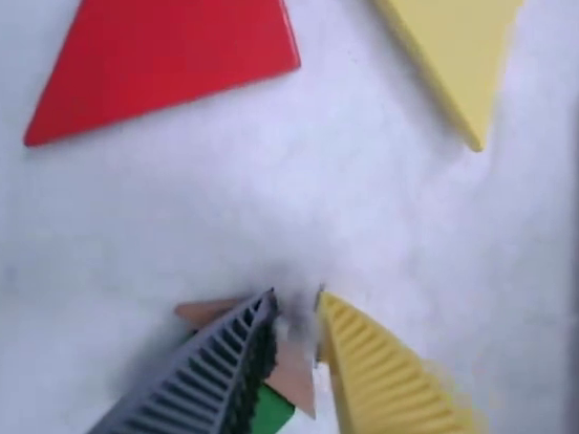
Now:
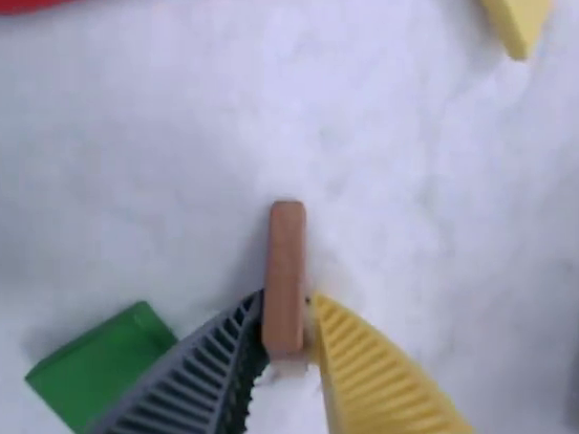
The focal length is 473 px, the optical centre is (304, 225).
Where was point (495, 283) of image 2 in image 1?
[481, 340]
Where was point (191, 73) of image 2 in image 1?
[199, 178]
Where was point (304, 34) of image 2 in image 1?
[293, 139]
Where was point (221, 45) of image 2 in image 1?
[224, 153]
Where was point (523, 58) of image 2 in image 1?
[480, 147]
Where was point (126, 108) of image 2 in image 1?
[145, 210]
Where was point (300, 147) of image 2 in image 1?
[296, 232]
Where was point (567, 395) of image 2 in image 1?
out of view
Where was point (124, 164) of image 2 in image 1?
[145, 256]
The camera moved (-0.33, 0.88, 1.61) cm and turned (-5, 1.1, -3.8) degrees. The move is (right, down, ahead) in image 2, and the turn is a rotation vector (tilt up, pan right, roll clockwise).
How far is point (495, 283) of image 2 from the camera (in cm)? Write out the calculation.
Match in image 1: (481, 340)
Lens distortion: small
Without the rotation = (481, 340) rotated by (5, -1.1, 3.8) degrees = (461, 307)
Shift in x = 461 - 495 = -34 px
Pixels from centre = 461 - 304 = 157 px
Depth = (focal length * move right - pixels from centre * move ahead) / shift = (473 * (-0.33) - 157 * 1.61) / (-34) = (-156.09 - 252.77) / (-34) = -408.86 / (-34) = 12.0 cm
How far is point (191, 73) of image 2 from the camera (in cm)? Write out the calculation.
Match in image 1: (199, 178)
Lens distortion: small
Without the rotation = (199, 178) rotated by (5, -1.1, 3.8) degrees = (193, 128)
Shift in y = 128 - 73 = 55 px
Pixels from centre = 128 - 225 = -97 px
Depth = (focal length * move down - pixels from centre * move ahead) / shift = (473 * 0.88 - (-97) * 1.61) / 55 = (416.24 - (-156.17)) / 55 = 572.41 / 55 = 10.4 cm
